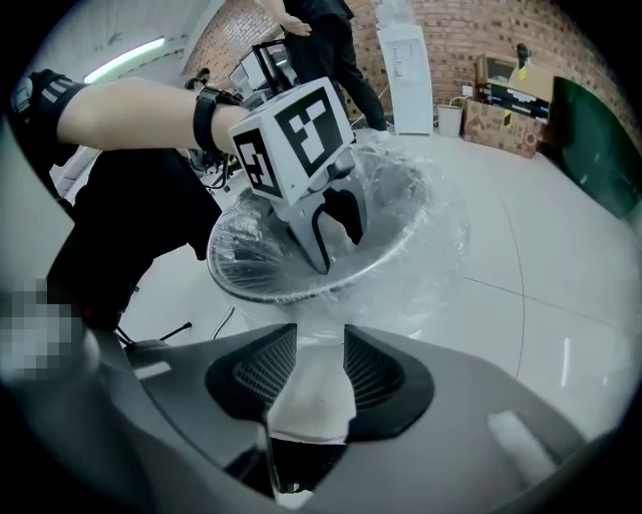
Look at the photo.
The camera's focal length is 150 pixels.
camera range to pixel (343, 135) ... 112 millimetres
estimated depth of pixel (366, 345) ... 78 millimetres
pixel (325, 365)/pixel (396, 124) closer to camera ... pixel (325, 365)
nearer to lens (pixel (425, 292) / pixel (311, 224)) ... pixel (311, 224)
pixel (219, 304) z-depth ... 491 millimetres
